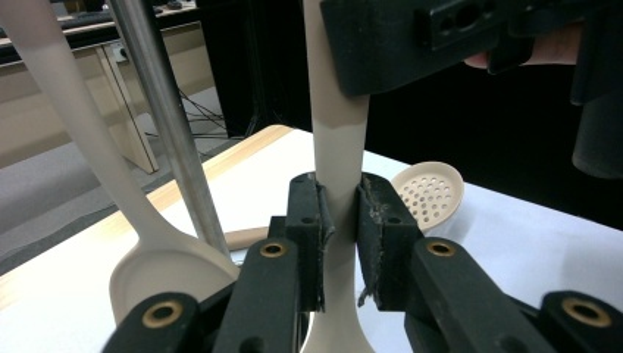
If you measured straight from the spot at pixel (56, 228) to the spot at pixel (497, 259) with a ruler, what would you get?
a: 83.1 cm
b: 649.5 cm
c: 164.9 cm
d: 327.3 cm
c
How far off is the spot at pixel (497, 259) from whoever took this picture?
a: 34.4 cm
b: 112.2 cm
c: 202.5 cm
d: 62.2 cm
a
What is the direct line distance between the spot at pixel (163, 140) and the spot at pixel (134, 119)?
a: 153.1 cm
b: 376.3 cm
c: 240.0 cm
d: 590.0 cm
a
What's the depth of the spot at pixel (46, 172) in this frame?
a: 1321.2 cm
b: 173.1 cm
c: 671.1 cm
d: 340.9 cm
b
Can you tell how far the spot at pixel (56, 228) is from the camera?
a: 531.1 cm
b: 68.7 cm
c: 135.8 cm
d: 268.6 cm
c
